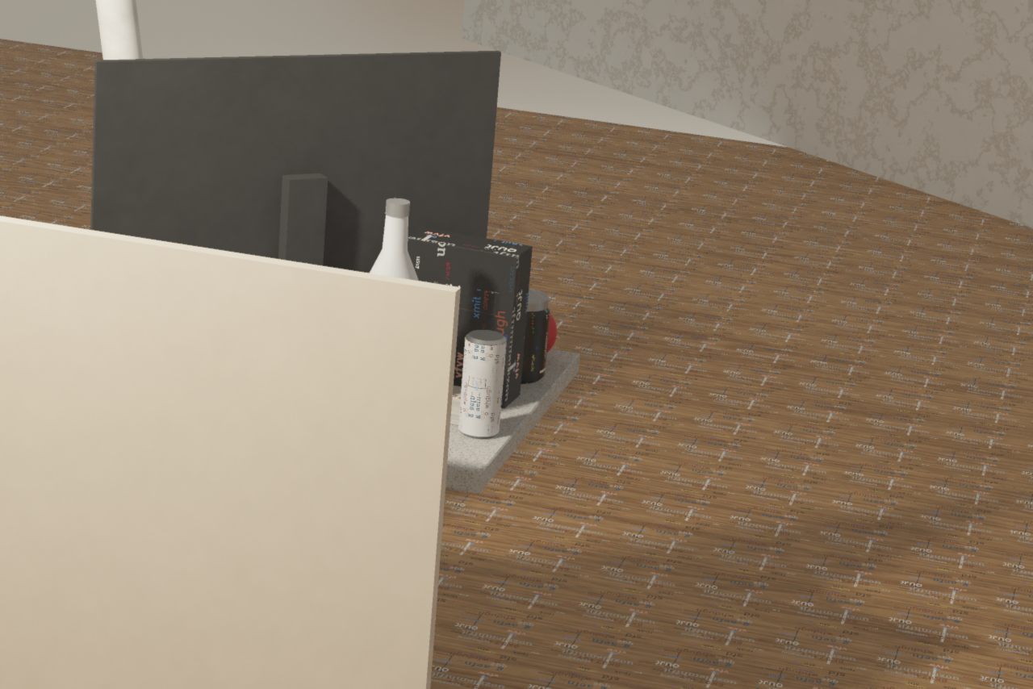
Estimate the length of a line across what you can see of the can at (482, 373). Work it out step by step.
Real size ≈ 14.2 cm
Endpoints: (478, 438), (486, 330)
Size in pixels = √((486 − 478)² + (438 − 330)²) = 108 px
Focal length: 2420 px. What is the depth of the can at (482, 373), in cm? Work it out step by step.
Depth = focal length × real size / size in pixels = 2420 × 14.2 / 108 = 318.2 cm
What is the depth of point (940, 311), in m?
6.12
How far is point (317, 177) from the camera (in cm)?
322.6
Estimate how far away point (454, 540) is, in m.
4.46
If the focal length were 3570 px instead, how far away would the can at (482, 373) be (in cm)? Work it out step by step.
Depth = focal length × real size / size in pixels = 3570 × 14.2 / 108 = 469.4 cm
